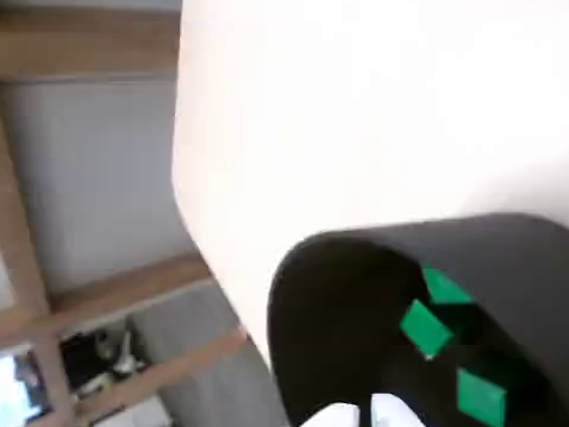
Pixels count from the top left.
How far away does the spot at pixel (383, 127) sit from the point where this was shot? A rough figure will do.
22cm.
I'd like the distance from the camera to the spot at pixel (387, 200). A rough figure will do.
23cm.
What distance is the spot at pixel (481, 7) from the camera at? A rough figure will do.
18cm.
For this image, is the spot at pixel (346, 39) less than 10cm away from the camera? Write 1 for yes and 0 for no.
0
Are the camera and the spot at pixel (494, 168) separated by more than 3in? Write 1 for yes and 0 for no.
1
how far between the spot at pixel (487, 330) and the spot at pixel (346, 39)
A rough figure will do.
16cm.
